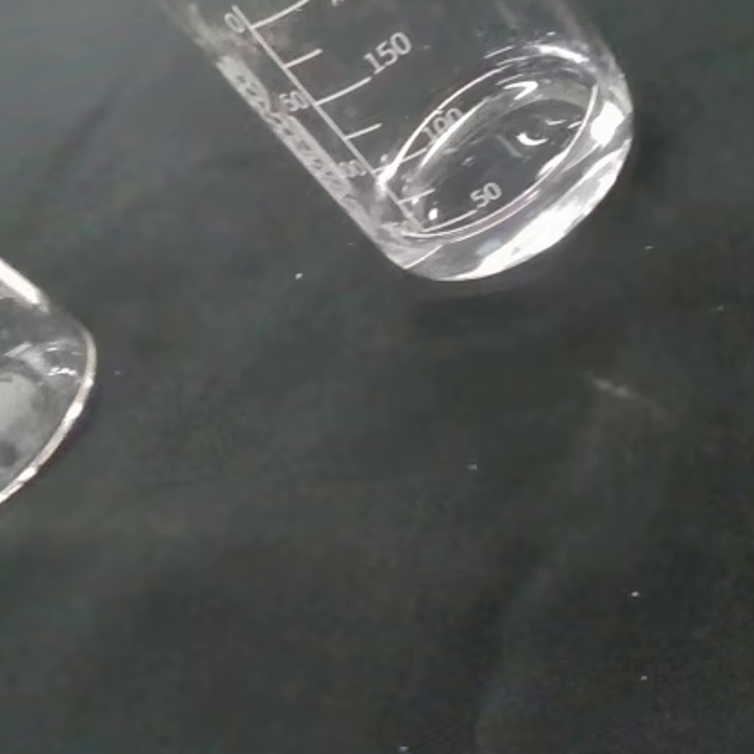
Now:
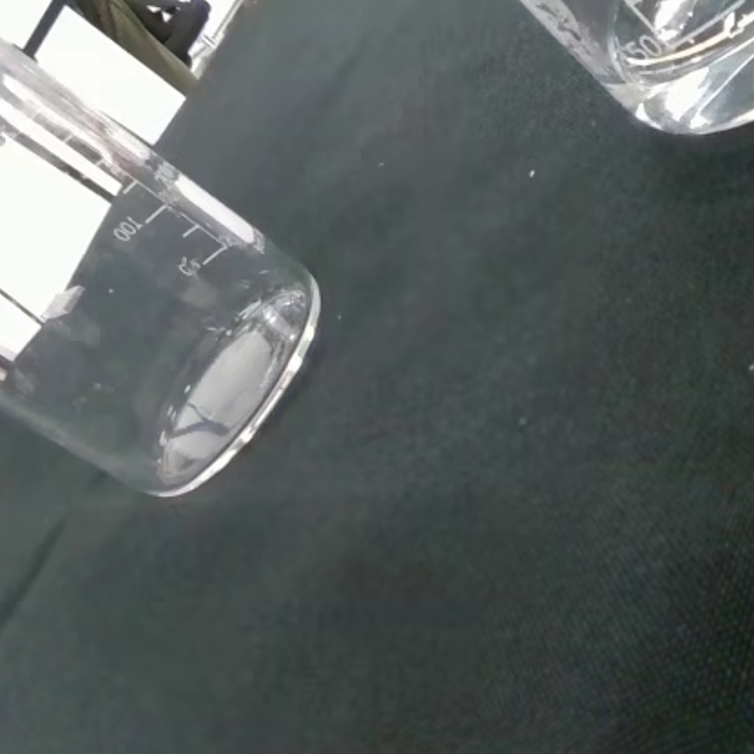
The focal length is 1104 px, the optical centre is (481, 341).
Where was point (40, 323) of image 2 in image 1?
out of view
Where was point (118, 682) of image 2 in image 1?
out of view
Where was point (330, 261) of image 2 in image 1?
[97, 316]
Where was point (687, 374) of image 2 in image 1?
[428, 466]
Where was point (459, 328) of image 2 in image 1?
[240, 403]
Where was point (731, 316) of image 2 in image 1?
[458, 427]
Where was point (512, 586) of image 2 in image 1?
[300, 613]
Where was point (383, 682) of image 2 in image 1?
[195, 684]
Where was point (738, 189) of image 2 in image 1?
[464, 330]
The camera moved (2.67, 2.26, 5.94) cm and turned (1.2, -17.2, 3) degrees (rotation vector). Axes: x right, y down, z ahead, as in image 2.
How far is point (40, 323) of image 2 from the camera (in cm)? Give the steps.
In image 1: out of view, so can't triangulate
Depth: about 22.3 cm
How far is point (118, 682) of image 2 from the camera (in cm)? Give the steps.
In image 1: out of view, so can't triangulate
Depth: about 21.3 cm
